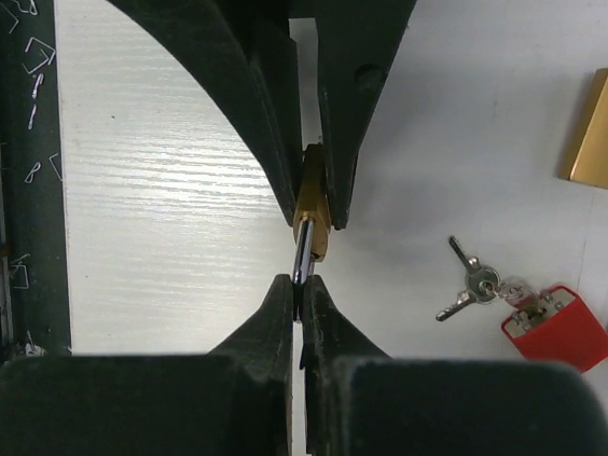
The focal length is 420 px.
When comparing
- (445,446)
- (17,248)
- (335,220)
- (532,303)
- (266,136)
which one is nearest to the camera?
(445,446)

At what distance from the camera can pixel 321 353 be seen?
0.261ft

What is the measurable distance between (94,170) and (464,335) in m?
0.187

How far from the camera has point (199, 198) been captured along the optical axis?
0.628ft

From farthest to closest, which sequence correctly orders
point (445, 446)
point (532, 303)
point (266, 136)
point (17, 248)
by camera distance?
point (17, 248) > point (532, 303) > point (266, 136) > point (445, 446)

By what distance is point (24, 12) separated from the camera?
19.7cm

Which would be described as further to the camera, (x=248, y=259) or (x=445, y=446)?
(x=248, y=259)

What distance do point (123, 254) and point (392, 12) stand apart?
16.4cm

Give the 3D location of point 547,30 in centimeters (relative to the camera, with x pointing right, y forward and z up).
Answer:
(10.1, 17.4, 8.2)

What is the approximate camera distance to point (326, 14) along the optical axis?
0.082 metres

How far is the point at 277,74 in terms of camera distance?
0.124 m

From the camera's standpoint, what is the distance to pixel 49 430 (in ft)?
0.101

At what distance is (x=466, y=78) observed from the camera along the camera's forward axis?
0.179 meters

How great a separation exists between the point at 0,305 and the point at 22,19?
0.142 meters

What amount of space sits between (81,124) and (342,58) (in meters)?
0.142

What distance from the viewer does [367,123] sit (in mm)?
121

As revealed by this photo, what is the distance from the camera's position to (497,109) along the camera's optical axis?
0.591 feet

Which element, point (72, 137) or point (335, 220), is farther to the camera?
point (72, 137)

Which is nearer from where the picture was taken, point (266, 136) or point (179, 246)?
point (266, 136)

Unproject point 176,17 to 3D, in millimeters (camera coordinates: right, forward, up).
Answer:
(-25, 84, 42)

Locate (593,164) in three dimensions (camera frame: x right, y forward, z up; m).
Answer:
(0.116, 0.168, 0.025)

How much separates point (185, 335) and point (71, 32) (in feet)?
0.477

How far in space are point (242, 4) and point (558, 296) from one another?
174mm
